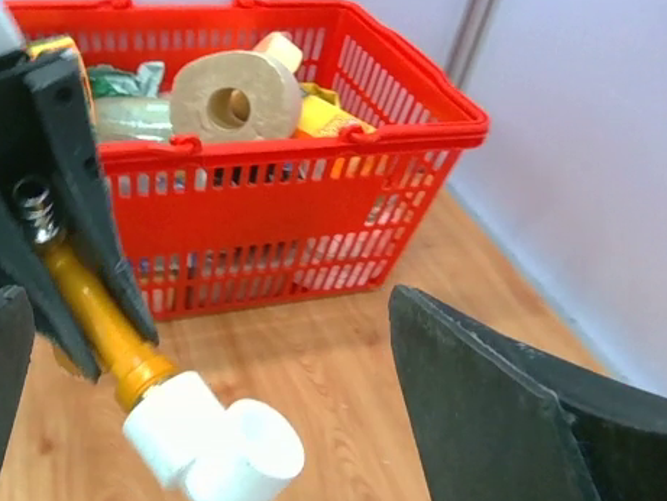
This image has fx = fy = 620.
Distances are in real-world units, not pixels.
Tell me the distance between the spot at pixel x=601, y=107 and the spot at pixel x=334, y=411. 17.7 inches
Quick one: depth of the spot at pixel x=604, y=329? 30.5 inches
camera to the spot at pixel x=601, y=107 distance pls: 29.5 inches
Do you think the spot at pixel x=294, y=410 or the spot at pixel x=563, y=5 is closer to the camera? the spot at pixel x=294, y=410
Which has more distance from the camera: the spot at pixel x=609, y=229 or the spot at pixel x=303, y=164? the spot at pixel x=609, y=229
